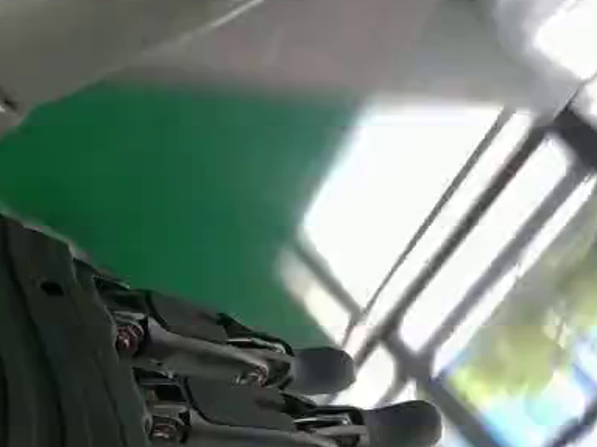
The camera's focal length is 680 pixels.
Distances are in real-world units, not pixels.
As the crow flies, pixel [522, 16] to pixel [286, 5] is 181 mm.
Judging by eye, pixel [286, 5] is 294 mm from the camera.
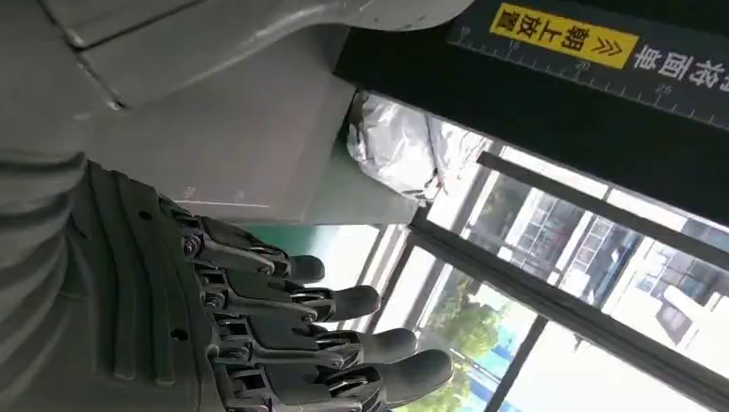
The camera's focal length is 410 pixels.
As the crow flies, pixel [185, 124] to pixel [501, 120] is 217 mm.
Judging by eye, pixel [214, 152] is 289 mm from the camera.
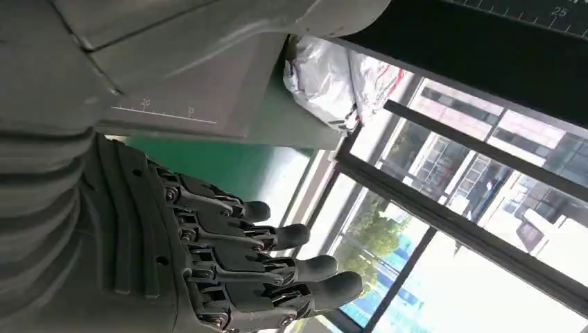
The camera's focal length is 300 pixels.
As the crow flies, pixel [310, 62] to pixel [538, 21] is 238 mm.
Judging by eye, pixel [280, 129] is 484 mm from the camera.
